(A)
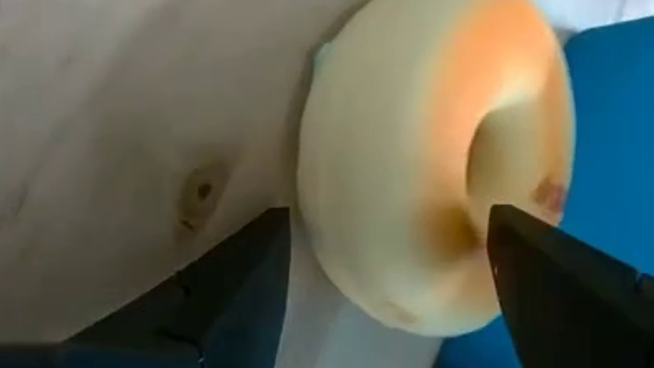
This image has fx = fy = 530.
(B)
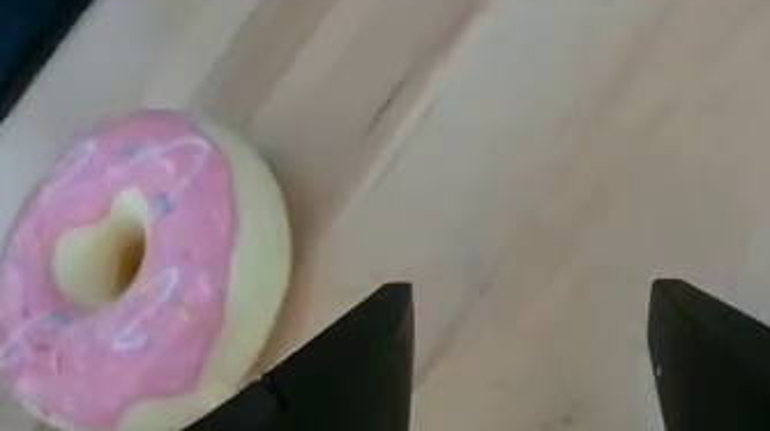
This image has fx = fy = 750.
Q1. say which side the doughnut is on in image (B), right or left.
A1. left

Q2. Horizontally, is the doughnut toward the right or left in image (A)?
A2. right

